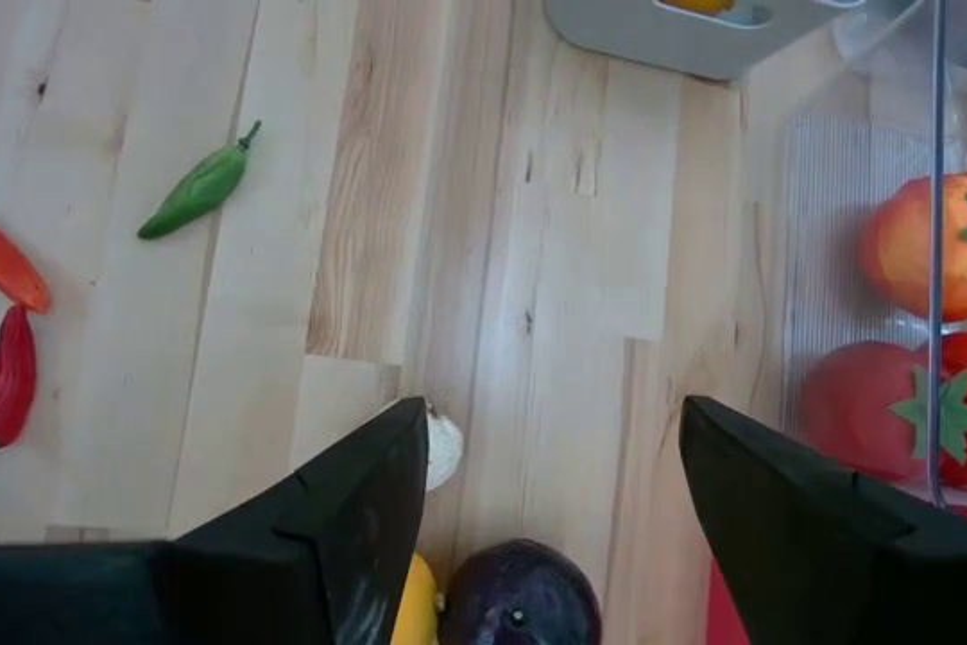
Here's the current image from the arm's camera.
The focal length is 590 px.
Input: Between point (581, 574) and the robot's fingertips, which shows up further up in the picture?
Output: The robot's fingertips.
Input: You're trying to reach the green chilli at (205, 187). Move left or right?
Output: left
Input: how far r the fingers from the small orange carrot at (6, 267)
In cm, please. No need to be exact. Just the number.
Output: 24
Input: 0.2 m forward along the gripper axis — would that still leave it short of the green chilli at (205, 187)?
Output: No.
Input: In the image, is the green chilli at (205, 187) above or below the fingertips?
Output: Above.
